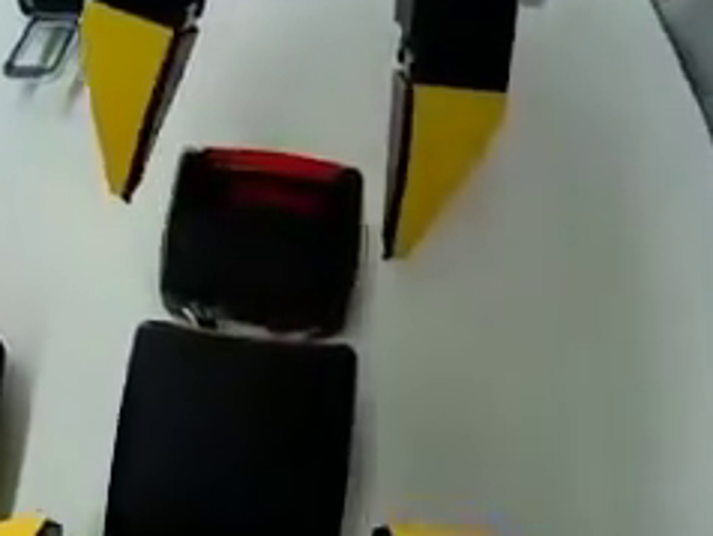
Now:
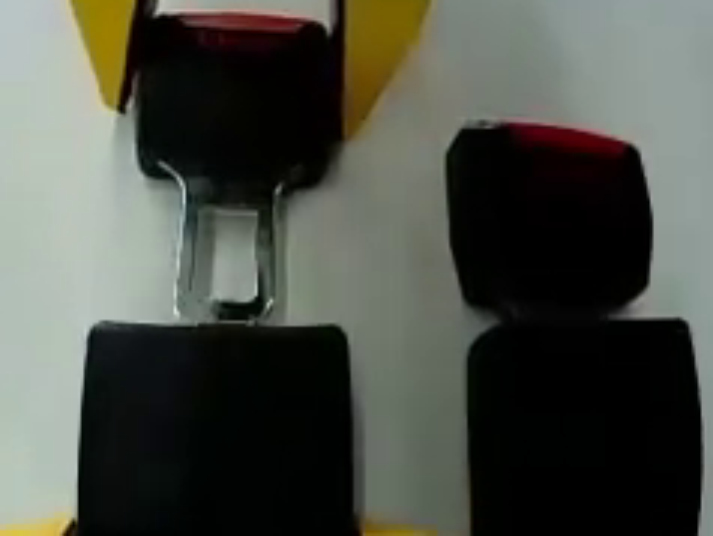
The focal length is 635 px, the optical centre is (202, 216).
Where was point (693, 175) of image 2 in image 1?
[500, 207]
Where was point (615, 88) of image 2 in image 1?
hidden
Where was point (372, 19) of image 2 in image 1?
moved
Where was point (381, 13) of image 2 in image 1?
moved
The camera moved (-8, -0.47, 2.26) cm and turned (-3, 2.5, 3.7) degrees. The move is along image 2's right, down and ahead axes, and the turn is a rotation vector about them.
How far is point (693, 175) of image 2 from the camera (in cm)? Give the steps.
Match in image 1: (500, 207)
Lens distortion: too large to triangulate
Depth ≈ 16.7 cm
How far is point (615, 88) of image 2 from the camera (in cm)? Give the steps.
Match in image 1: hidden, so can't triangulate
Depth ≈ 18.6 cm
